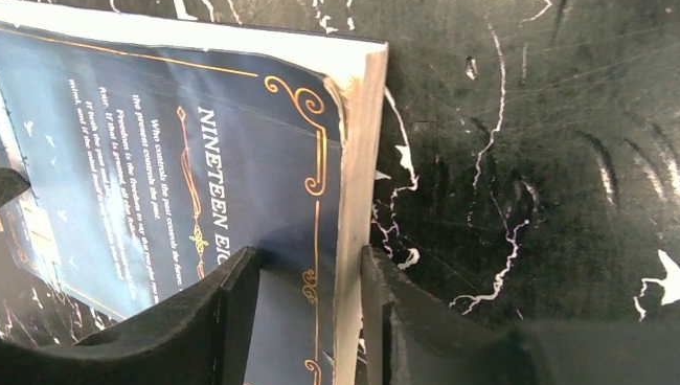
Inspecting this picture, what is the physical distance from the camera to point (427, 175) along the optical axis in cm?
13.3

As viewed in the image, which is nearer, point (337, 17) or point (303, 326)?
point (337, 17)

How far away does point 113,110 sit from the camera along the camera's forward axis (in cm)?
15.4

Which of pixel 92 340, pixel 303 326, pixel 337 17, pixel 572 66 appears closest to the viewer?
pixel 92 340

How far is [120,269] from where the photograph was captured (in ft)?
0.652

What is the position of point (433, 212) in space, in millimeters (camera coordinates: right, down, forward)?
(28, 6, 136)

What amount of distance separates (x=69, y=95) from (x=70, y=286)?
4.59 inches

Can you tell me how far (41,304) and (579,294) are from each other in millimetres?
325

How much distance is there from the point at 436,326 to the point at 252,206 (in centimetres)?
7.8

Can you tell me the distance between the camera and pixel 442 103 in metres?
0.123

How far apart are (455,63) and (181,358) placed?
9.4 centimetres

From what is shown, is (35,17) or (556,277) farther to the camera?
(35,17)

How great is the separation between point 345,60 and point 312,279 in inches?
2.63

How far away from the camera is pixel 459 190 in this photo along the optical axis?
0.129 meters

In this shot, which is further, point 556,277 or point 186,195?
point 186,195

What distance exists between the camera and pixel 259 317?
0.162m

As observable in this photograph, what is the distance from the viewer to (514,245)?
0.127 metres

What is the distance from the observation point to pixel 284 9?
0.448 ft

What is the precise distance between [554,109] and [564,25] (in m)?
0.019

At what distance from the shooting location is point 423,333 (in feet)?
0.244

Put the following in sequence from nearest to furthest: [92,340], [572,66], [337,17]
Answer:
1. [92,340]
2. [572,66]
3. [337,17]

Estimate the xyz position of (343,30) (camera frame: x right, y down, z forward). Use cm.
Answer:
(0.1, -4.6, 13.0)

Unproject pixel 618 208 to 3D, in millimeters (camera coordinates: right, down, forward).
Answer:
(68, 4, 111)
